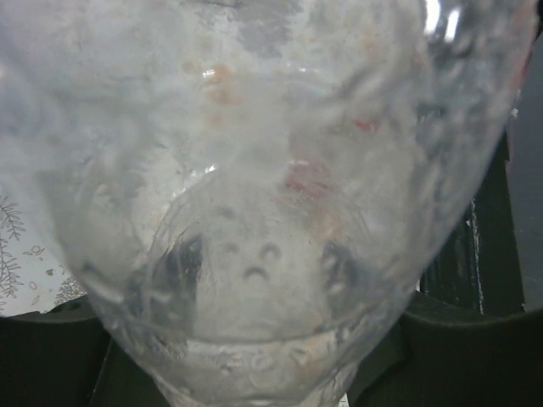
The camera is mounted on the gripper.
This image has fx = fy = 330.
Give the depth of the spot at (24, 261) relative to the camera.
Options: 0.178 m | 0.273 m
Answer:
0.273 m
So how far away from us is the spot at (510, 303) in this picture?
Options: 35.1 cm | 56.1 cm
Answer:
35.1 cm
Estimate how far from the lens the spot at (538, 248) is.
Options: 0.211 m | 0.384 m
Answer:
0.384 m
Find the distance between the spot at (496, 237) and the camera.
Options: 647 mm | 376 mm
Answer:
376 mm
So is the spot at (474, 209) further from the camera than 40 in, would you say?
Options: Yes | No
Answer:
No
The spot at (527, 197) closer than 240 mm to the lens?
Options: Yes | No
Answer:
No
